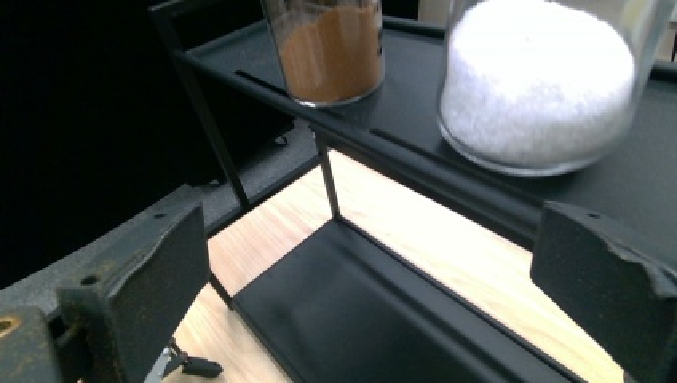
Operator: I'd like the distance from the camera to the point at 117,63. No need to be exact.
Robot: 1.03 m.
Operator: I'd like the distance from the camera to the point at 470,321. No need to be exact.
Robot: 0.36 m.
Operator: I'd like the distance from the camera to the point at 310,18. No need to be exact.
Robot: 0.18 m.
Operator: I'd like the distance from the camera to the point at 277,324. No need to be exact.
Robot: 0.39 m.
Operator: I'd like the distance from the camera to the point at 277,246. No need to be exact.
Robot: 0.49 m.
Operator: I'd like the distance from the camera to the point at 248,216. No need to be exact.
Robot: 0.54 m.
